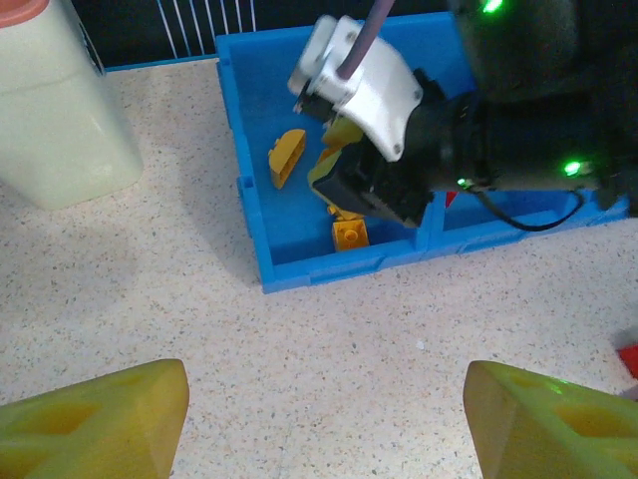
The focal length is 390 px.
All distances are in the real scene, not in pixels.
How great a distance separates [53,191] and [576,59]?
0.431m

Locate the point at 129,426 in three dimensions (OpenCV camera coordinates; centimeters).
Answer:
(-3.4, 3.3, 6.8)

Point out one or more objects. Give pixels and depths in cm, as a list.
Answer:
- beige-and-orange holder (60, 100): 30.1 cm

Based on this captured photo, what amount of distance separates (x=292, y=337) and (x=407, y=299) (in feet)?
0.393

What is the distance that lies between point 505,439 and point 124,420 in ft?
0.229

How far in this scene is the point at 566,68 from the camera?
0.157 meters

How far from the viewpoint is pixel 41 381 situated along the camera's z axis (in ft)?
1.106

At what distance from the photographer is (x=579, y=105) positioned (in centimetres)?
16.8

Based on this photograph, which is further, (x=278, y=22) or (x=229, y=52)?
(x=278, y=22)

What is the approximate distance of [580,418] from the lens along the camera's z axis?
0.226ft

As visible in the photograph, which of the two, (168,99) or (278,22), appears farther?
(278,22)

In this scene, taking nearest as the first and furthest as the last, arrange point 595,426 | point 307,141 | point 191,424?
point 595,426
point 191,424
point 307,141

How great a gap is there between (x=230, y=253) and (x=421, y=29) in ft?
1.015

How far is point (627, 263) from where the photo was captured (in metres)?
0.420

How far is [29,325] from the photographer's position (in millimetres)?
356

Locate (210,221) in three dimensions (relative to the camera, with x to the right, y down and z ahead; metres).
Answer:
(-0.115, -0.019, 0.413)

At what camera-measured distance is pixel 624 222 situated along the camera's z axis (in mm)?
442

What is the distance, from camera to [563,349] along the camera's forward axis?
375mm
